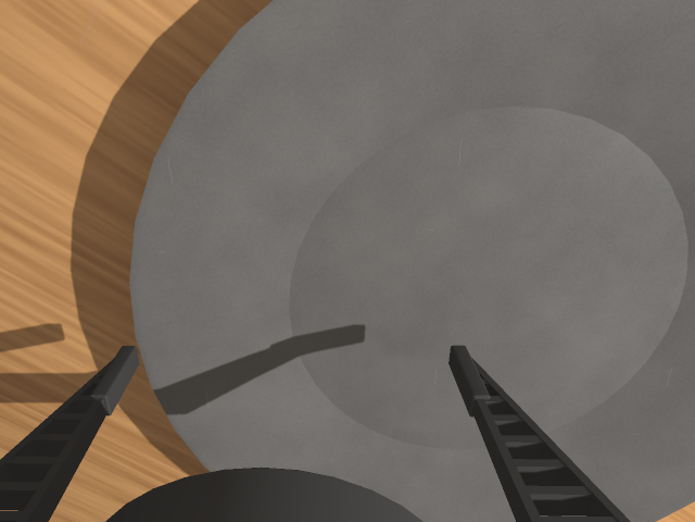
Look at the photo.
How far away does point (109, 349) sit from the point where this was shot?
0.198 m
In this picture, how far from the camera is the plate @ (474, 231)?
0.180 m
Which is nearest the camera out of point (409, 458) and point (343, 296)?
Point (343, 296)
Which is closest to the camera between point (150, 396) and point (465, 15)?
Point (465, 15)
How much is the distance from the plate @ (474, 231) to point (150, 396)?
0.154 m
Say whether point (235, 374) is located less than 0.09 m from the camera that shot this. (yes/no)
No
Work out how far point (109, 349) is from point (235, 374).
0.057 m
depth of point (585, 227)
0.182 m
